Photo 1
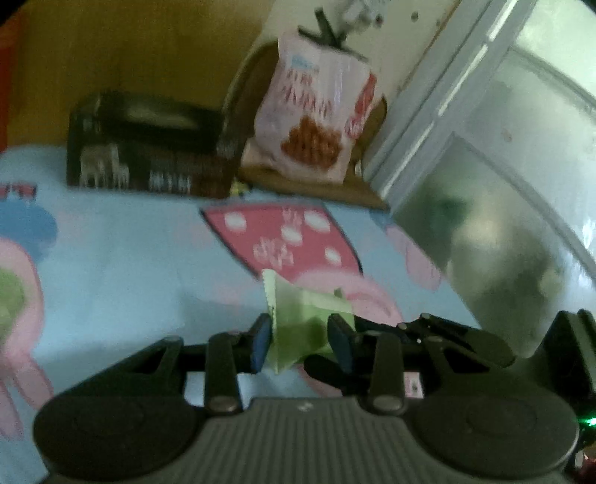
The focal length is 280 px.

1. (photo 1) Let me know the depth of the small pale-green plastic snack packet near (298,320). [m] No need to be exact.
0.15
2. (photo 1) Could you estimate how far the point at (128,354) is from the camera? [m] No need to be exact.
0.15
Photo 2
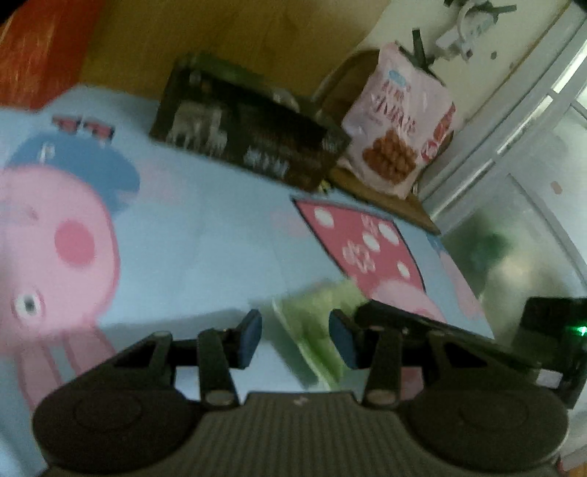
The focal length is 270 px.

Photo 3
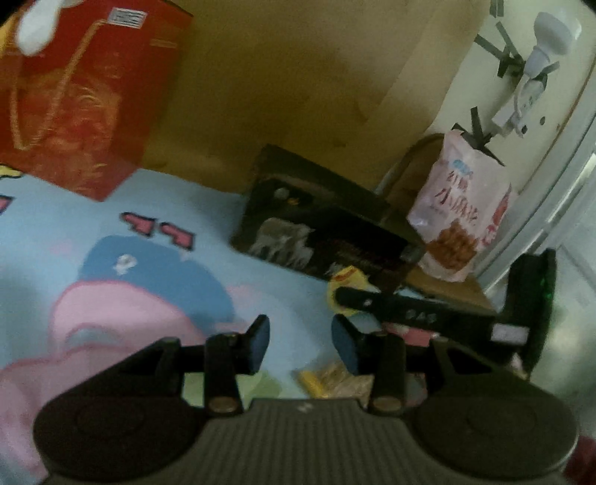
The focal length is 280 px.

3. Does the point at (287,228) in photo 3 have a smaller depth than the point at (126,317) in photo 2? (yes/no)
no
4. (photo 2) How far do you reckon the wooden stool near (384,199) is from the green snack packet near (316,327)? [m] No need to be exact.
0.34
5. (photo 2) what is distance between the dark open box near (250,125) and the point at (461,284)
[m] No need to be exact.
0.45
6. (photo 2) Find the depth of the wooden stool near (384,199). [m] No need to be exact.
0.45
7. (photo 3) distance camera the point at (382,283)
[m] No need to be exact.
0.31
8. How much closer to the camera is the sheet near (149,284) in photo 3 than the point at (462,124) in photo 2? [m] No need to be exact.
0.38
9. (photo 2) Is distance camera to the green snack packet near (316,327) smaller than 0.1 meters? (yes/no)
no
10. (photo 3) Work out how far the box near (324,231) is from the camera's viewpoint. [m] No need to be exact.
0.26
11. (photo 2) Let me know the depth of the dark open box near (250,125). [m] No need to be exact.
0.24
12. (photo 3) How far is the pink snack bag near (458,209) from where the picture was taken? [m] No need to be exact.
0.40
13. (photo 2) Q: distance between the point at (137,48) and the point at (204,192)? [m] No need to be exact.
0.25
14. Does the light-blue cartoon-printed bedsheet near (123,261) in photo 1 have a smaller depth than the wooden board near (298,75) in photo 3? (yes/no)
yes
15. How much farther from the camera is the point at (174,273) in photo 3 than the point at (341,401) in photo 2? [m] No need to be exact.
0.15
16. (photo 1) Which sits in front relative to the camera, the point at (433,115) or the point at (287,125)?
point at (287,125)
